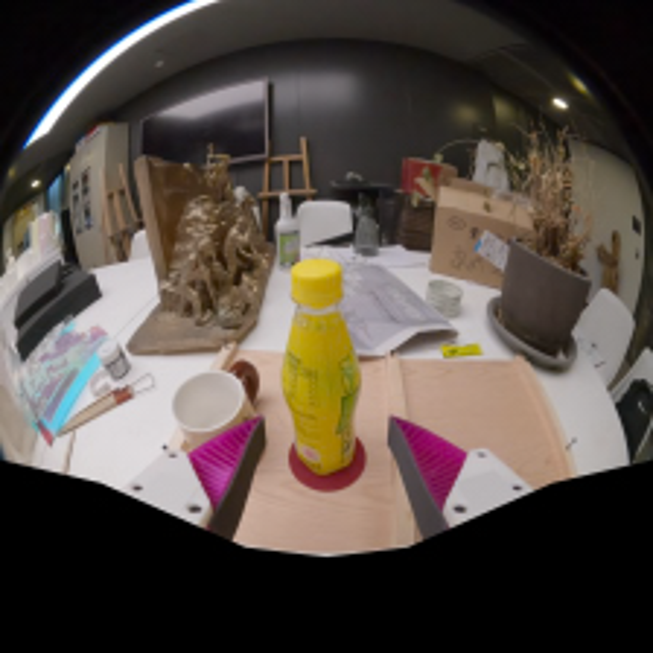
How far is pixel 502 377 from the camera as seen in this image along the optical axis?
1.197ft

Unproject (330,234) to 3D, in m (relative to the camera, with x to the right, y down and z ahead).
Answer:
(0.026, -0.614, 1.647)

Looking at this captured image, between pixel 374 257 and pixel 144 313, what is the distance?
0.739 meters

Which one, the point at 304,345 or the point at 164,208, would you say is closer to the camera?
the point at 304,345

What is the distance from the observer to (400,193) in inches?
67.77

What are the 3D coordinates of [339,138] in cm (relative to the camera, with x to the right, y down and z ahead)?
(11.3, -167.2, 182.0)

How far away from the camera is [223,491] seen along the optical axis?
7.9 centimetres

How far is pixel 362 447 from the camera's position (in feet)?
0.923

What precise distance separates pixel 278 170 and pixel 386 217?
3.531 feet

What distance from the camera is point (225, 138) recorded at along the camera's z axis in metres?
1.715

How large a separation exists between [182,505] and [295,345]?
12.1 cm

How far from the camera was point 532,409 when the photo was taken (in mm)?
295

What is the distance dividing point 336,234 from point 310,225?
18.6 cm

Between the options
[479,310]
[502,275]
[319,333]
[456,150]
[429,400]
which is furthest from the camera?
[456,150]

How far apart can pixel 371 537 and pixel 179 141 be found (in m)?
2.934

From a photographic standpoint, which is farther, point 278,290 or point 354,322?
point 278,290

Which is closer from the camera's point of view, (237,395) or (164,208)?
(237,395)

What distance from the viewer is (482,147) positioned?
1.404 metres

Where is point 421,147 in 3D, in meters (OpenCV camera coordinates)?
(0.873, -1.654, 1.803)

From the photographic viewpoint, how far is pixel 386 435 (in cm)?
29.7

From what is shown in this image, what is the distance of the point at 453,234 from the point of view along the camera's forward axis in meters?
0.653

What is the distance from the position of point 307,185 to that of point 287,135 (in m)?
0.552

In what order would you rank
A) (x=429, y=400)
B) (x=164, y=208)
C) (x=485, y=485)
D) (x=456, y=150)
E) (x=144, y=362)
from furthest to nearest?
(x=456, y=150)
(x=164, y=208)
(x=144, y=362)
(x=429, y=400)
(x=485, y=485)
